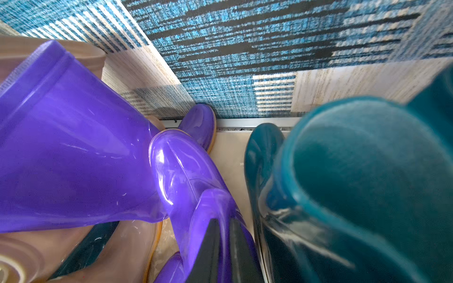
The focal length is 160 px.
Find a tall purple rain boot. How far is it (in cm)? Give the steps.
Position in the image: (199, 125)
Edges: (187, 112), (215, 134)
Size in pixels = sqrt((215 - 187)^2 + (134 - 112)^2) = 36 px
Real size: about 8.1 cm
Depth = focal length * real size / size in pixels = 160 * 8.1 / 36 = 36.0 cm
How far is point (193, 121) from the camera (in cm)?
35.2
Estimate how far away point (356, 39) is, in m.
0.20
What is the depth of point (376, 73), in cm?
23.4
